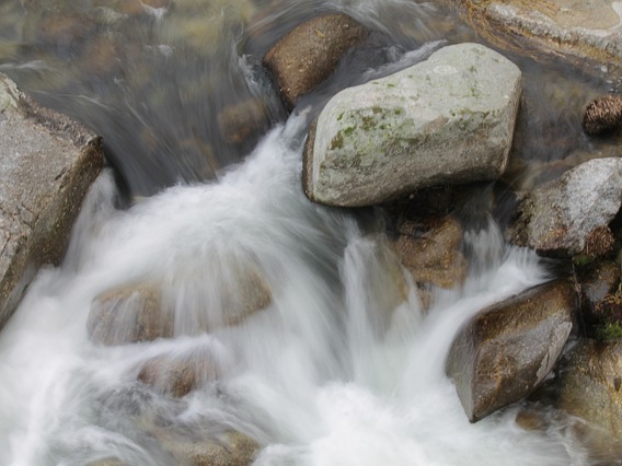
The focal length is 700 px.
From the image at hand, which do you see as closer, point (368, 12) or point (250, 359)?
point (250, 359)

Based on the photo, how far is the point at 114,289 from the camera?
5907 mm

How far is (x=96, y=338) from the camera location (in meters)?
5.71

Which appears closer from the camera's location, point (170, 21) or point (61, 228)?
point (61, 228)

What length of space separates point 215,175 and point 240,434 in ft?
8.23

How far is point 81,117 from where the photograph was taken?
663 cm

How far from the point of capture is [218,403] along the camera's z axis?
17.9 ft

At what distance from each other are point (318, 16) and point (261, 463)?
437 cm

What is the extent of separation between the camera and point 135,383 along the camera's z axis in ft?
18.0

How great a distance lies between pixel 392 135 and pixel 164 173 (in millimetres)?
2313

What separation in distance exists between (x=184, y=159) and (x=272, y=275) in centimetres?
154

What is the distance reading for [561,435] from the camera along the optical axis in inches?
212

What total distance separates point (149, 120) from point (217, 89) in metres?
0.74

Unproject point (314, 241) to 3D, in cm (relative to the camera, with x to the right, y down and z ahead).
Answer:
(3, 7, 631)

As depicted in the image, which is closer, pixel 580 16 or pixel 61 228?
pixel 61 228

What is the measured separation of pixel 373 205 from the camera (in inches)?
236

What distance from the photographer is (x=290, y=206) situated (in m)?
6.43

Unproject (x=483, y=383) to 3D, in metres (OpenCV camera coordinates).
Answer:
(1.28, 1.12, 5.18)

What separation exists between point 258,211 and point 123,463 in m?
2.48

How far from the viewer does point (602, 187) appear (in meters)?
5.69

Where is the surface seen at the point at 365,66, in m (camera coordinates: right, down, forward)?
(0.53, -1.64, 6.89)
